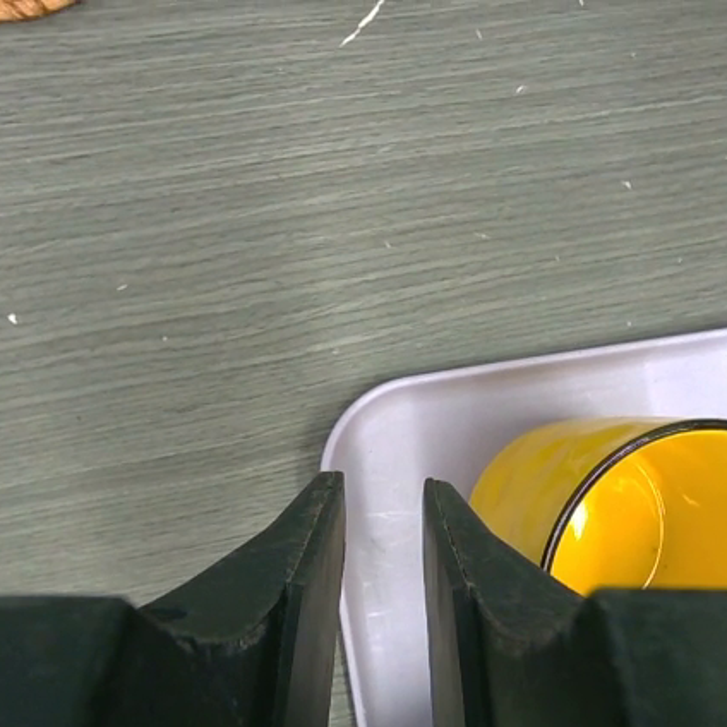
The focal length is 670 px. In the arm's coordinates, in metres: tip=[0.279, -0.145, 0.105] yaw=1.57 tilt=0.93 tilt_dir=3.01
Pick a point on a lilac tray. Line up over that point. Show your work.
Lilac tray: at (407, 429)
Where the gripper would land: (338, 471)
Gap right in the image: about 0.024 m
Gap up in the image: about 0.015 m
Image right, in the arm's axes = (cos(yaw), sin(yaw)) = (cos(1.57), sin(1.57)) = (0.001, 1.000)
Image up, in the arm's axes = (-sin(yaw), cos(yaw)) = (-1.000, 0.001)
Move = gap right * image right + gap up * image up = 0.024 * (0.001, 1.000) + 0.015 * (-1.000, 0.001) = (-0.015, 0.024) m
Goal = tip + move = (0.279, -0.145) + (-0.015, 0.024) = (0.264, -0.121) m
Distance to move = sqrt((-0.015)^2 + 0.024^2) = 0.028 m
Lined up before moving (within 0.02 m)? 0.028 >= 0.02, so no
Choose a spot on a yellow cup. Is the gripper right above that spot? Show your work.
Yellow cup: at (647, 506)
Where the gripper would land: (338, 471)
Gap right in the image: about 0.111 m
Gap up in the image: about -0.013 m
Image right, in the arm's axes = (cos(yaw), sin(yaw)) = (cos(1.57), sin(1.57)) = (0.001, 1.000)
Image up, in the arm's axes = (-sin(yaw), cos(yaw)) = (-1.000, 0.001)
Move = gap right * image right + gap up * image up = 0.111 * (0.001, 1.000) + (-0.013) * (-1.000, 0.001) = (0.013, 0.111) m
Goal = tip + move = (0.279, -0.145) + (0.013, 0.111) = (0.292, -0.034) m
Distance to move = sqrt(0.013^2 + 0.111^2) = 0.112 m
Lined up (within 0.02 m)? 0.112 >= 0.02, so no
